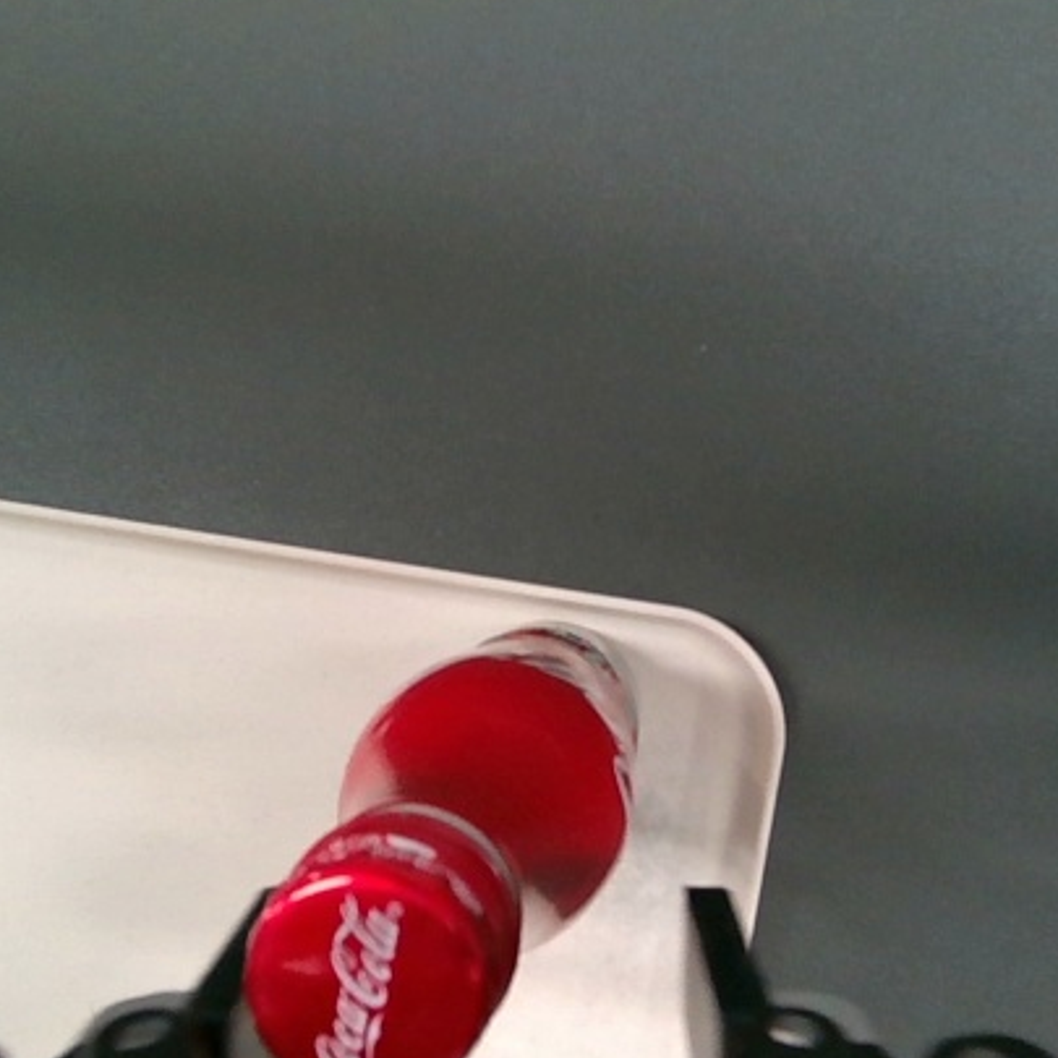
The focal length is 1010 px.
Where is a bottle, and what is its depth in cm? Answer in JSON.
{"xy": [476, 834], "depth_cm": 12.5}
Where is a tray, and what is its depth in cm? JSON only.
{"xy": [19, 745], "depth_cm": 28.4}
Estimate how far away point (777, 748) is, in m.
0.265
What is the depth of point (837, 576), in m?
0.267
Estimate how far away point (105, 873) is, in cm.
28.2
